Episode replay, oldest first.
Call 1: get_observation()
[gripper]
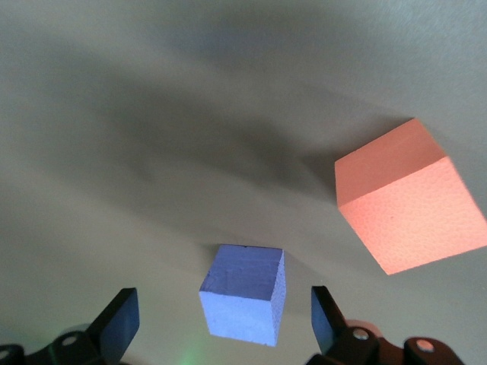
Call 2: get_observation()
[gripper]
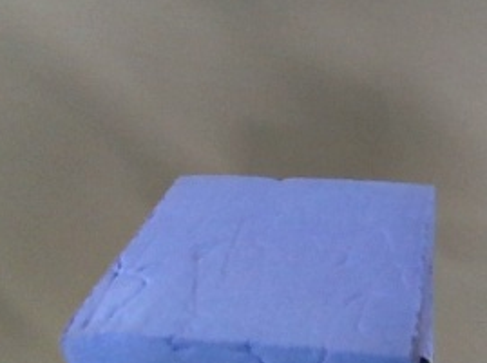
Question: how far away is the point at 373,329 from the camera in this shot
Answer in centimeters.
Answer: 11.8

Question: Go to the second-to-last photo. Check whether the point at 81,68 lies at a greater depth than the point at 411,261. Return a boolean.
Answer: true

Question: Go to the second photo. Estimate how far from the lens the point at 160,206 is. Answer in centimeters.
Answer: 16.1

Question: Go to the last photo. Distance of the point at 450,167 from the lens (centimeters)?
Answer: 21.6

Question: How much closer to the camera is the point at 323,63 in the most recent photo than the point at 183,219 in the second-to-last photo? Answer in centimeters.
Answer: 5.8

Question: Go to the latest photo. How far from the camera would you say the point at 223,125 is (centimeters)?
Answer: 24.8

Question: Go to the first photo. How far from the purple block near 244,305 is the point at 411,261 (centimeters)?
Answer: 13.1

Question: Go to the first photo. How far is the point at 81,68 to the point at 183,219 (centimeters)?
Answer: 15.3

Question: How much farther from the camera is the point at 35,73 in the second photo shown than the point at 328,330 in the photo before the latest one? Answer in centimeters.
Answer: 15.8

